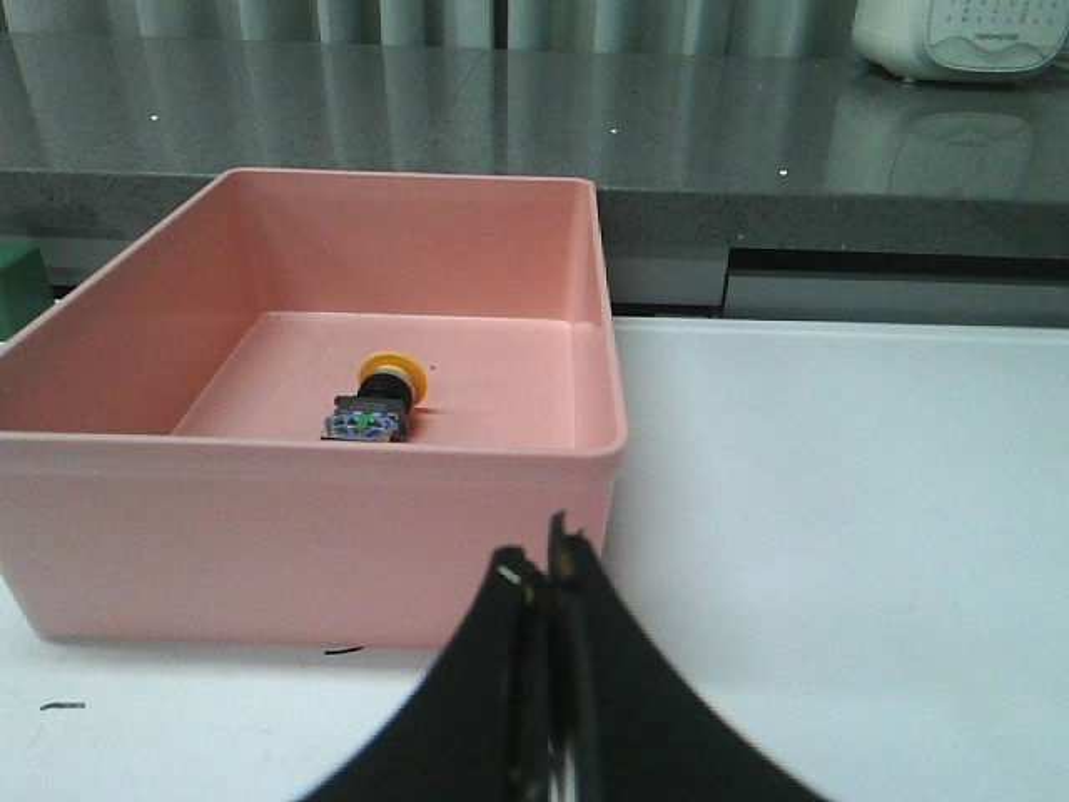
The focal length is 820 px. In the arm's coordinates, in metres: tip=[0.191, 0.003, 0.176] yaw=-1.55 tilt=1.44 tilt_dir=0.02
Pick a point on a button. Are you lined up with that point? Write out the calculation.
Button: at (379, 400)
Going straight down, the gripper lands: below the image
Offset right in the image ~ -0.081 m
Offset up in the image ~ 0.277 m
Image right, in the arm's axes = (cos(yaw), sin(yaw)) = (cos(-1.55), sin(-1.55)) = (0.021, -1.000)
Image up, in the arm's axes = (-sin(yaw), cos(yaw)) = (1.000, 0.021)
Move = offset right * image right + offset up * image up = -0.081 * (0.021, -1.000) + 0.277 * (1.000, 0.021) = (0.275, 0.087) m
Target = tip + move = (0.191, 0.003) + (0.275, 0.087) = (0.466, 0.090) m
Distance to move = sqrt(0.275**2 + 0.087**2) = 0.288 m
Lined up (within 0.02 m)? 0.288 >= 0.02, so no
